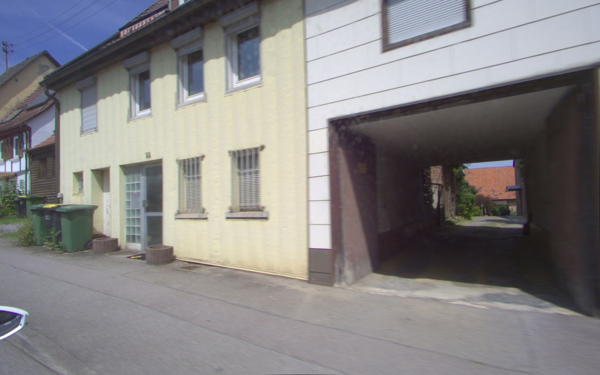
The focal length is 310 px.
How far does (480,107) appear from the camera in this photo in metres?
4.11

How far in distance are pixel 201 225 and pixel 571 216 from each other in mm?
5669

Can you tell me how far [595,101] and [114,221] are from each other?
350 inches

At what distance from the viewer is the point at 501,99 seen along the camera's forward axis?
3.46m

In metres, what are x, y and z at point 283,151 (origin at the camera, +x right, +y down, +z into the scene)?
(-0.27, -0.66, 5.05)

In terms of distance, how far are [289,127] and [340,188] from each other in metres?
1.32

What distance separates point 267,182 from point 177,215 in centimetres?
233

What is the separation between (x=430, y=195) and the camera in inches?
503

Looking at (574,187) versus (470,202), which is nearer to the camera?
(574,187)

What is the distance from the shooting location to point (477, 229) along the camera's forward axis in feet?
40.5

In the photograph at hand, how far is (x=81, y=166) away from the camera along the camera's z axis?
27.9 ft

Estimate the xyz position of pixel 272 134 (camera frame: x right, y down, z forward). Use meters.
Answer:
(-0.47, -0.95, 5.18)

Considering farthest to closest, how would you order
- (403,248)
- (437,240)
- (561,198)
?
(437,240) → (403,248) → (561,198)

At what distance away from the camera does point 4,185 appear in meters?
18.0

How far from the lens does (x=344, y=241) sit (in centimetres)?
454

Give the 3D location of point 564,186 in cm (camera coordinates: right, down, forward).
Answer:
(332, -8, 386)

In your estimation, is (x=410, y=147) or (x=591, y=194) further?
(x=410, y=147)

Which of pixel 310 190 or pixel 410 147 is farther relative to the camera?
pixel 410 147

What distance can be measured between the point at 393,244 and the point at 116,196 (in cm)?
668

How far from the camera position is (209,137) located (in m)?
5.95

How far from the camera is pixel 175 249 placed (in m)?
6.31

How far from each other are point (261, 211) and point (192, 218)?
159 centimetres

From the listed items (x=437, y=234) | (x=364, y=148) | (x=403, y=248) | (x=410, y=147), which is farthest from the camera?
(x=437, y=234)
